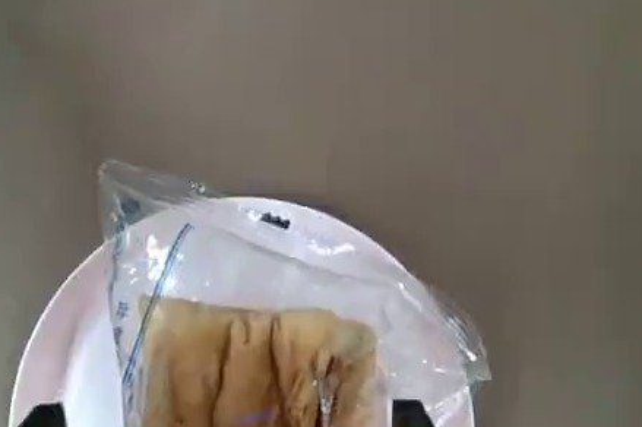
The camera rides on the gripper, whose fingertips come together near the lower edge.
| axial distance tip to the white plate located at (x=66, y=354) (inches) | 3.4 |
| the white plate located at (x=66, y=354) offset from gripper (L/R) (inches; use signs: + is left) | +3.1 |
